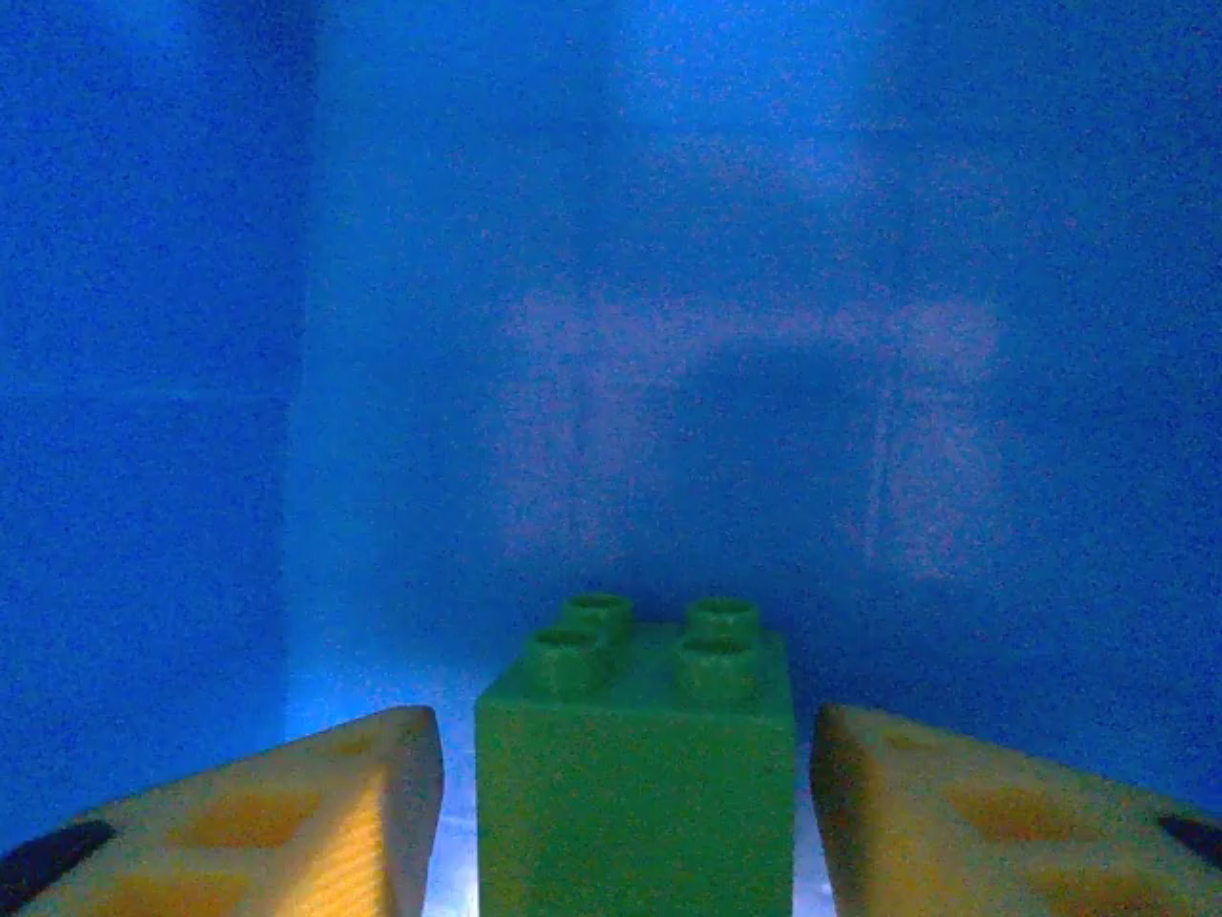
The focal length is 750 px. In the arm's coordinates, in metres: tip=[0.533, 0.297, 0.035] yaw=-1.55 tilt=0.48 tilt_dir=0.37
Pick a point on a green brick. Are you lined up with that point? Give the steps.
Green brick: at (636, 774)
Going straight down, the gripper lands at: (624, 743)
Offset right in the picture: about 0.005 m
Offset up in the picture: about 0.006 m (measured parallel to the ground, though from here the point appears below the landing spot)
Picture right, in the arm's axes = (cos(yaw), sin(yaw)) = (cos(-1.55), sin(-1.55)) = (0.021, -1.000)
Picture up, in the arm's axes = (-sin(yaw), cos(yaw)) = (1.000, 0.021)
Move = offset right * picture right + offset up * picture up = 0.005 * (0.021, -1.000) + 0.006 * (1.000, 0.021) = (0.006, -0.005) m
Goal = tip + move = (0.533, 0.297) + (0.006, -0.005) = (0.539, 0.292) m
Distance to move = sqrt(0.006^2 + (-0.005)^2) = 0.008 m
Lined up (within 0.02 m)? 0.008 < 0.02, so yes
